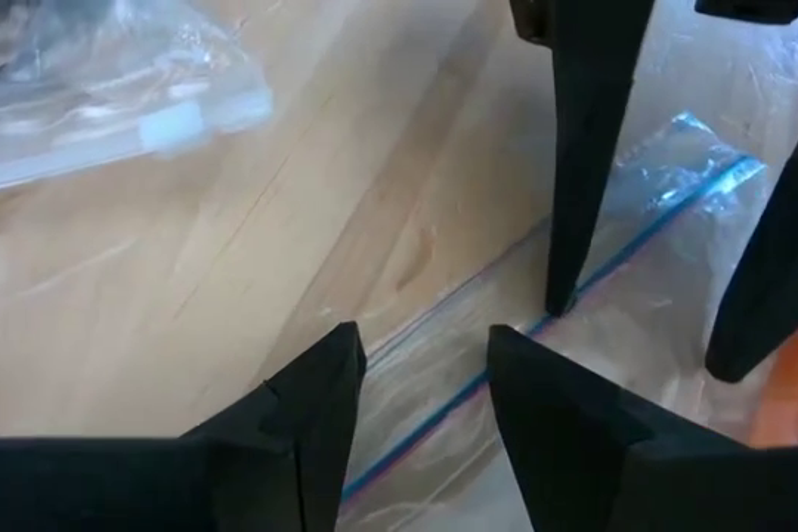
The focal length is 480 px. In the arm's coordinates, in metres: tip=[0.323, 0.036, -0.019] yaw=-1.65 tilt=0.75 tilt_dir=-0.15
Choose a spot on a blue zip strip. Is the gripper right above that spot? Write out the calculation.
Blue zip strip: pixel (711, 183)
Spot straight below the gripper: (406, 364)
Offset right in the picture: about 0.099 m
Offset up in the picture: about 0.057 m
Picture right, in the arm's axes = (cos(yaw), sin(yaw)) = (cos(-1.65), sin(-1.65)) = (-0.079, -0.997)
Picture up, in the arm's axes = (-sin(yaw), cos(yaw)) = (0.997, -0.079)
Move = offset right * picture right + offset up * picture up = 0.099 * (-0.079, -0.997) + 0.057 * (0.997, -0.079) = (0.049, -0.103) m
Target = tip + move = (0.323, 0.036) + (0.049, -0.103) = (0.372, -0.067) m
Distance to move = sqrt(0.049^2 + (-0.103)^2) = 0.114 m
Lined up (within 0.02 m)? 0.114 >= 0.02, so no
